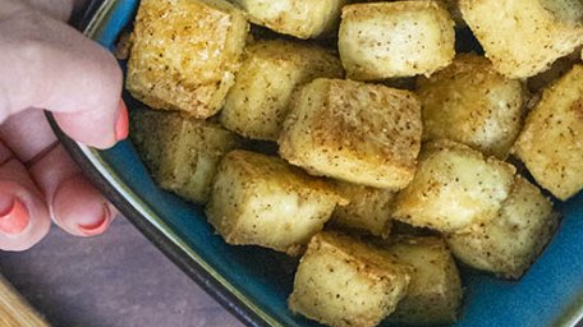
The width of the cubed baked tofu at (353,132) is 2.5 cm.
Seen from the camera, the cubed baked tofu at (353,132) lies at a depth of 29.2 cm.
